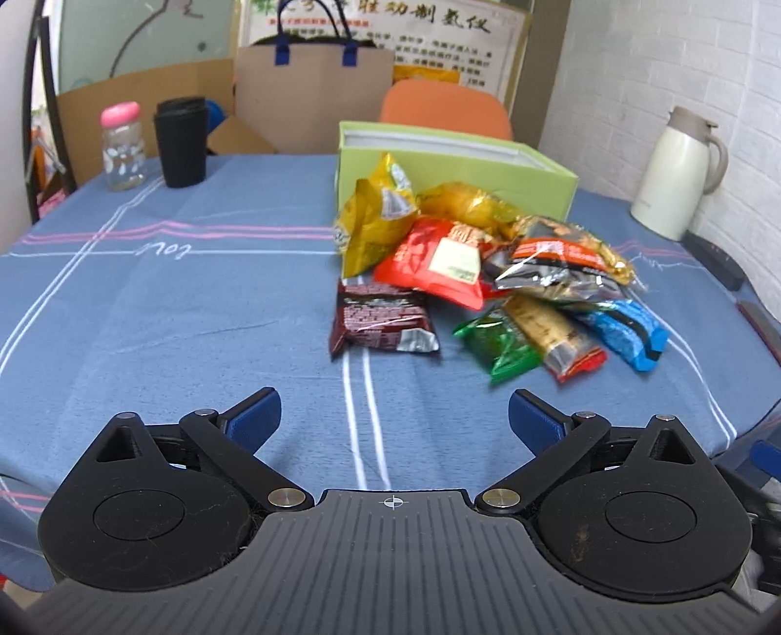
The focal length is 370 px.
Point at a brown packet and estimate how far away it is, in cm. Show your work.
Location: (381, 323)
Opposite edges: (334, 318), (428, 315)
Size in pixels = sqrt((428 - 334)**2 + (318 - 315)**2) = 94 px
True size ~ 6.2 cm
Depth = focal length * true size / size in pixels = 370 * 6.2 / 94 = 24.4 cm
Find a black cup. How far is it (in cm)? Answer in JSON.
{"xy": [181, 142], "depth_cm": 39.3}
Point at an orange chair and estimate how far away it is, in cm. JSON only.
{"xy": [444, 108], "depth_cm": 80.9}
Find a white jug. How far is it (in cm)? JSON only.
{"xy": [679, 171], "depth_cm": 48.9}
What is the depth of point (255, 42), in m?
0.821
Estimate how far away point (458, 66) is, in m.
1.009
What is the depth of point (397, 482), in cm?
17.2
